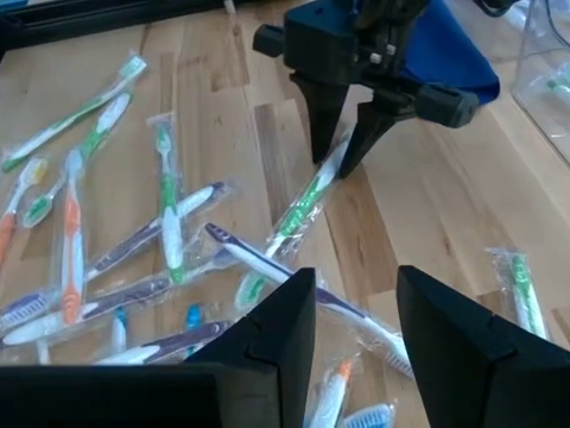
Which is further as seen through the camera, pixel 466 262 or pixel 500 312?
pixel 466 262

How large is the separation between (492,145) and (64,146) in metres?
0.414

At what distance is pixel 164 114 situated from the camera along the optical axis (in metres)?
0.421

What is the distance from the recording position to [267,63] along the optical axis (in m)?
0.448

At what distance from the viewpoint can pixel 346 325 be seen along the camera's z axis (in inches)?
10.20

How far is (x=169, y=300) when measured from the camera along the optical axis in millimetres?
291

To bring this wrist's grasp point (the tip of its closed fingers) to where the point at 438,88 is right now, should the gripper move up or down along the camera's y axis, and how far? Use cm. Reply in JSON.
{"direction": "up", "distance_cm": 10.6}

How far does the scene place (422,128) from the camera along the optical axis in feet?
1.150

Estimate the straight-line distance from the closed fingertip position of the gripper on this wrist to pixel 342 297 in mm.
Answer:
169

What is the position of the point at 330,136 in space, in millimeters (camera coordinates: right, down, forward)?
(41, -69, 338)

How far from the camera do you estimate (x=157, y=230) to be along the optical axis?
0.322 metres

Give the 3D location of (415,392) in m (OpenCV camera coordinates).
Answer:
(0.079, 0.109, 0.227)

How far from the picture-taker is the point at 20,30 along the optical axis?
1.761 feet

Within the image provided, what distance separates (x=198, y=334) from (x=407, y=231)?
0.169 m

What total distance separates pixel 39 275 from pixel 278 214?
0.642ft

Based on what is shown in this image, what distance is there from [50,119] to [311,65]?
33.5 cm

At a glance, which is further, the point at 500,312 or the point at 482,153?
the point at 482,153

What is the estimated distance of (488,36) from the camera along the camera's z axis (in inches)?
16.05

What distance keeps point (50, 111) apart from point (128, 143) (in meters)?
0.125

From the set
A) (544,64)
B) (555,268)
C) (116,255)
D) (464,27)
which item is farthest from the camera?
(464,27)

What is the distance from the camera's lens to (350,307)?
0.812 feet

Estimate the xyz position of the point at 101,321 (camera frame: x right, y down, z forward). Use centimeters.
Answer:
(-12.7, 7.5, 28.3)

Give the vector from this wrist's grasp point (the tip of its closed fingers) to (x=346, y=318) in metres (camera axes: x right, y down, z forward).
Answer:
(0.018, 0.049, 0.139)

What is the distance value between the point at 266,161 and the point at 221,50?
201 millimetres

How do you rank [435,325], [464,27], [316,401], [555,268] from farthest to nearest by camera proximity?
[464,27] → [555,268] → [316,401] → [435,325]

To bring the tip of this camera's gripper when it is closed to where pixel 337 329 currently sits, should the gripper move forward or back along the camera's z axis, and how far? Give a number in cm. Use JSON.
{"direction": "forward", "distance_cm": 15.1}

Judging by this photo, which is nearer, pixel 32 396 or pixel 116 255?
pixel 32 396
